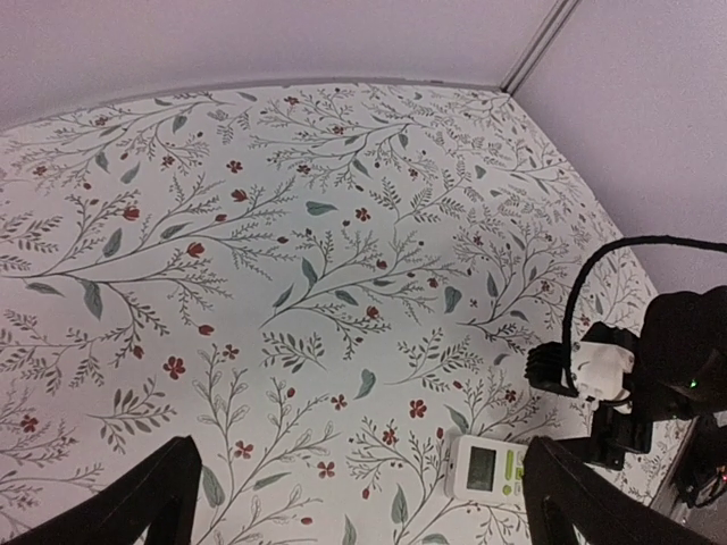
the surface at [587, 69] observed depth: 0.606 metres
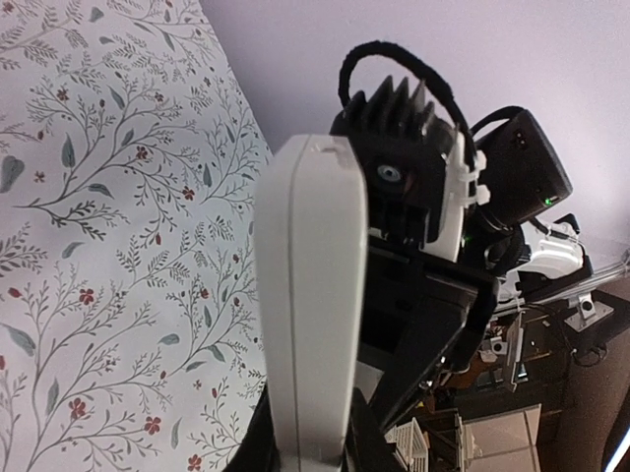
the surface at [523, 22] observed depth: 0.441 metres
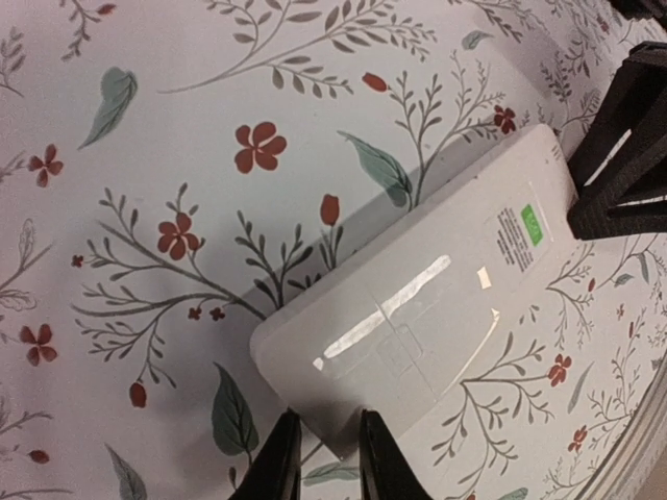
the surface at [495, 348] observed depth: 0.130 metres
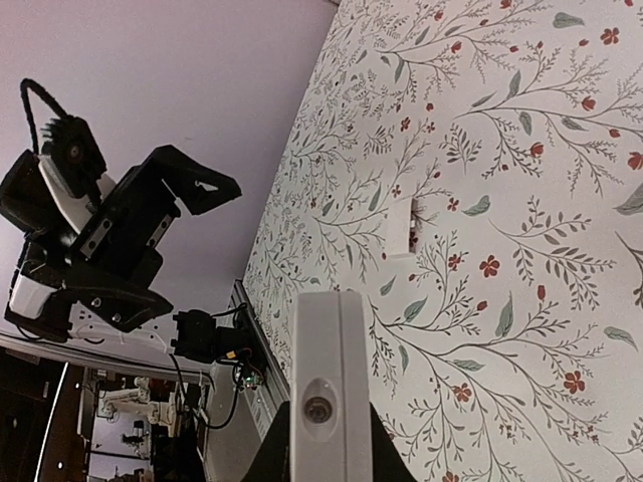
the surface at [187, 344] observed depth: 0.536 metres
